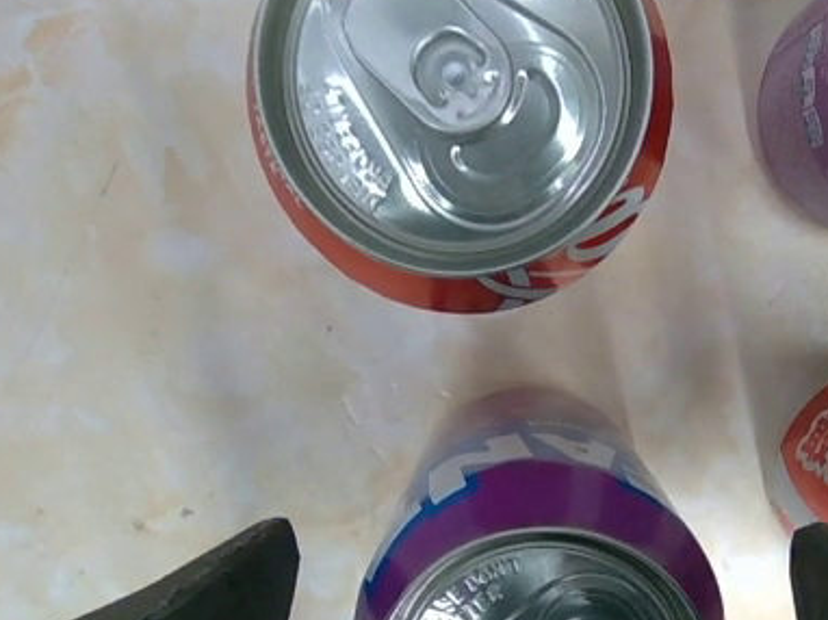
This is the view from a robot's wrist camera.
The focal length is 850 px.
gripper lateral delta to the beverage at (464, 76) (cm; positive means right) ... -1.1
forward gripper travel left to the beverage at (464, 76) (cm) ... 2.9
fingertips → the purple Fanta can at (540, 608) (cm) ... 2.0
